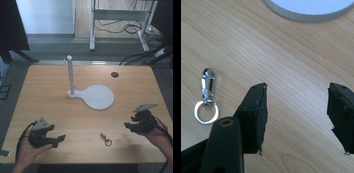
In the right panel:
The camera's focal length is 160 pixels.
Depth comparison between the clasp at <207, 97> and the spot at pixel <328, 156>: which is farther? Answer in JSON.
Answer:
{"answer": "clasp at <207, 97>"}
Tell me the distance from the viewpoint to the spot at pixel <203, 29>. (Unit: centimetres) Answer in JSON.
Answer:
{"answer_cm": 24.3}
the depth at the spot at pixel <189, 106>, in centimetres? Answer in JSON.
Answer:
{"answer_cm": 20.4}
